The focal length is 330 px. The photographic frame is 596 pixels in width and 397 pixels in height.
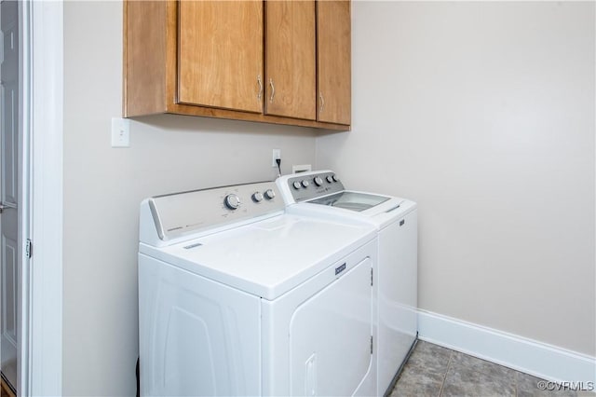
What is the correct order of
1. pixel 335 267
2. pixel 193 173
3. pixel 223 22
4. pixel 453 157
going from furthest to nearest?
1. pixel 453 157
2. pixel 193 173
3. pixel 223 22
4. pixel 335 267

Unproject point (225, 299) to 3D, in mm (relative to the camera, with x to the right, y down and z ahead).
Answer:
(-199, 278, 913)

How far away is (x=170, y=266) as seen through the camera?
1091 mm

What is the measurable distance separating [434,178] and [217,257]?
152 centimetres

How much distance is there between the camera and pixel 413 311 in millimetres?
1986

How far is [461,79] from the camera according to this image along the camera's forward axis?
1.92 meters

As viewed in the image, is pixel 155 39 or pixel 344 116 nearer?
pixel 155 39

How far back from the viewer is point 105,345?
51.5 inches

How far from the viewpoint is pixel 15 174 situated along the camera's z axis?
155 centimetres

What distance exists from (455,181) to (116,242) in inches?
71.5

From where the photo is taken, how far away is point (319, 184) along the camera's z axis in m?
2.03

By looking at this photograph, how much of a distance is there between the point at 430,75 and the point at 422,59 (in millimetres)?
121

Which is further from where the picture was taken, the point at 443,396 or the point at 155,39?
the point at 443,396

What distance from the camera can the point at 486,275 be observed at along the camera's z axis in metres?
1.94

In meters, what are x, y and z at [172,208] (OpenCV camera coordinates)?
(-0.45, 0.04, 1.19)

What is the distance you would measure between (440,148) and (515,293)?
0.92 metres

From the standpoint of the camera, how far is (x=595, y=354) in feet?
5.47

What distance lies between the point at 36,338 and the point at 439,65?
2316 mm

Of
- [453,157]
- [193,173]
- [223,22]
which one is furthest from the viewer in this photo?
[453,157]

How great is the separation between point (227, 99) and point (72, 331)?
104 centimetres

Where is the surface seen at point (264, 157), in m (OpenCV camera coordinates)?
(-0.20, -0.25, 2.02)

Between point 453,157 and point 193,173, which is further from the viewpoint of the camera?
point 453,157

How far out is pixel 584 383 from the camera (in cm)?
168
